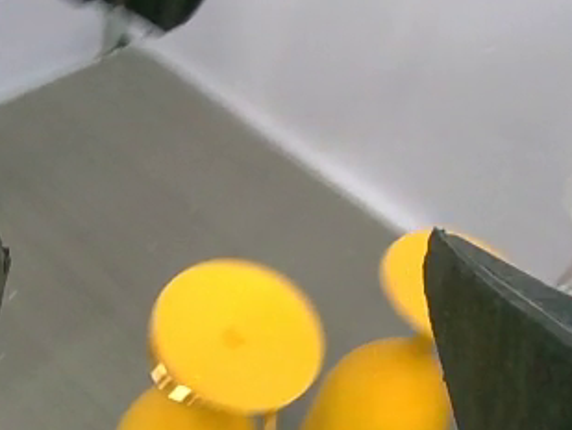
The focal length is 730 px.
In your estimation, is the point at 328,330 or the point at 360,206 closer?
the point at 328,330

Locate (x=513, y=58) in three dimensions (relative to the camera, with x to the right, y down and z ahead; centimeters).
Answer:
(20.6, -14.3, 67.1)

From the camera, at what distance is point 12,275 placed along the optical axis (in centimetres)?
67.8

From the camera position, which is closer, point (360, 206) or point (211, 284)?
point (211, 284)

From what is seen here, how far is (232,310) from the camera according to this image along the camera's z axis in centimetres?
35.7

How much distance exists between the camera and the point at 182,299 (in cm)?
35.2

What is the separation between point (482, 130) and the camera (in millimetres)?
723

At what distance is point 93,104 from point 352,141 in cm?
32.2

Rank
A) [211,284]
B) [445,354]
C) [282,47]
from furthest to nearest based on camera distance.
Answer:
1. [282,47]
2. [211,284]
3. [445,354]

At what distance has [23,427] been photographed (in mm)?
579

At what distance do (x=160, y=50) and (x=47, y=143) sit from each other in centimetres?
22.4

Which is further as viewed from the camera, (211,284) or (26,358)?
(26,358)

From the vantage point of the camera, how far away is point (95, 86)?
35.64 inches

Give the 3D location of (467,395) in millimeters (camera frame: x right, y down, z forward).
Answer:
(31, 31, 130)

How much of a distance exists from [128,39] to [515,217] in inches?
22.02

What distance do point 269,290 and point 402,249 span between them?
0.08 metres

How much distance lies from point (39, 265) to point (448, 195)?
0.42 meters

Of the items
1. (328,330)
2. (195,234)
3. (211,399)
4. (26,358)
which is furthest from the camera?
(195,234)

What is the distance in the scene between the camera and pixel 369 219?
2.753 ft

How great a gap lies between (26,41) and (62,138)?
0.545 feet

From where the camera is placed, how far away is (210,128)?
895 millimetres

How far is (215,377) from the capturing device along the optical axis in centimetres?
33.1

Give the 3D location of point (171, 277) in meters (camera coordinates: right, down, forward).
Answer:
(-0.114, 0.061, 0.720)
